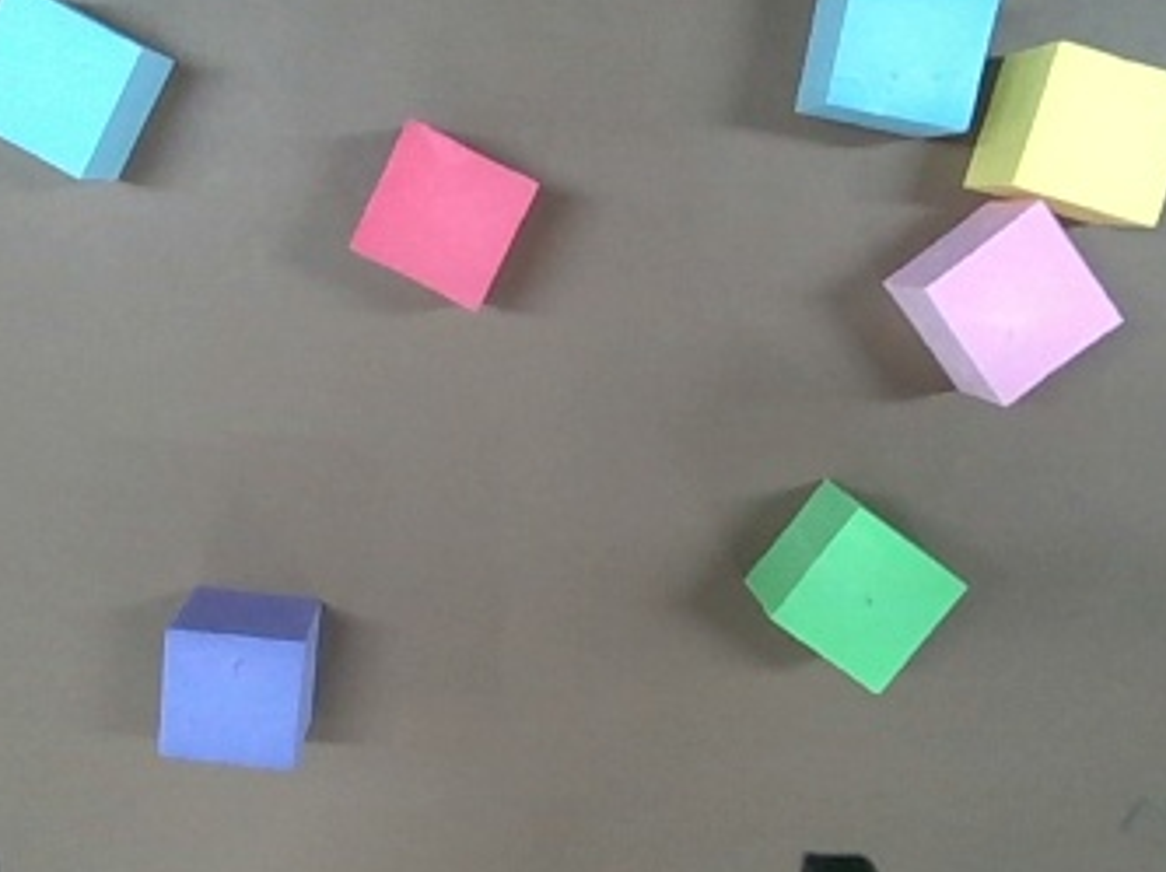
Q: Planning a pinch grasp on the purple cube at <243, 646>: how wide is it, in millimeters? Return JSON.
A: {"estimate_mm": 65}
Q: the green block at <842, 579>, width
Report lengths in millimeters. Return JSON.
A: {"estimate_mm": 74}
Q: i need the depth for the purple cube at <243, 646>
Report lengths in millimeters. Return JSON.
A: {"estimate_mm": 584}
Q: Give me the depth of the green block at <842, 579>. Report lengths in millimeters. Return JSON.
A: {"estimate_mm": 574}
